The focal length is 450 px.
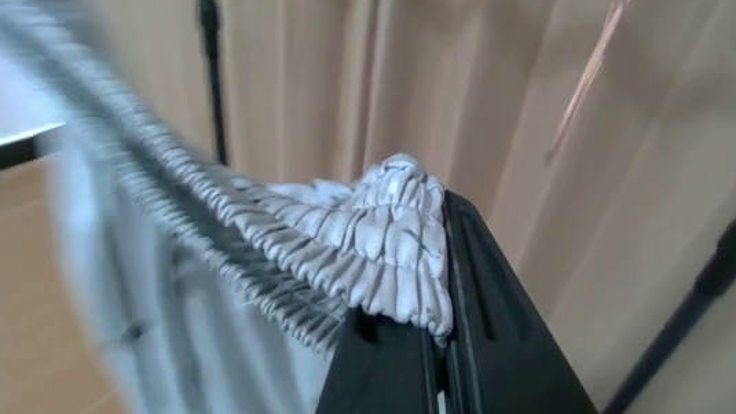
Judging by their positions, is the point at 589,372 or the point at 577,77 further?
the point at 589,372

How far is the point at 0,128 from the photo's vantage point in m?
1.590

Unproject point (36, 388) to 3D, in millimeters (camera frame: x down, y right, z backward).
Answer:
(386, -702, -967)

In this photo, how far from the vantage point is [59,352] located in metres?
1.032

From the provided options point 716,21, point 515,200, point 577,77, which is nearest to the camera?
point 716,21

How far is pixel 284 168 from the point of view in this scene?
3.465ft

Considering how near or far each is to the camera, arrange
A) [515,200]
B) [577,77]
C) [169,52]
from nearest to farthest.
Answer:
1. [577,77]
2. [515,200]
3. [169,52]

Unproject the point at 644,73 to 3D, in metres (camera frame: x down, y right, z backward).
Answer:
(-0.180, 0.373, -0.580)

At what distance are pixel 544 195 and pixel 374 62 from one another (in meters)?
0.375

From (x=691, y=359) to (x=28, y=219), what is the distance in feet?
5.514

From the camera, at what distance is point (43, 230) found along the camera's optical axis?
130.9cm

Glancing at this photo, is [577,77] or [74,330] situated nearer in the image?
[577,77]

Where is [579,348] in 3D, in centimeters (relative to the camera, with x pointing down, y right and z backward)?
(29.0, 43.4, -87.4)

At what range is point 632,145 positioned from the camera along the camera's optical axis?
635 millimetres

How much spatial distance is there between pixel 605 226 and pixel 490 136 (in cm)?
24.4

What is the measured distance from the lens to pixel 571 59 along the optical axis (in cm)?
62.1

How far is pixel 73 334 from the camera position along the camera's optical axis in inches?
42.07

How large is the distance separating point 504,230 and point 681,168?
308 mm

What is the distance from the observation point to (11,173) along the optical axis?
4.854 ft

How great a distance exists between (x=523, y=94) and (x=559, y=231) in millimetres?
256

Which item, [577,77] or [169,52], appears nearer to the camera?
[577,77]

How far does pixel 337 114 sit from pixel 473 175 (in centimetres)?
29.2

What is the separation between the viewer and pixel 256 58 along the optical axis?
2.993ft
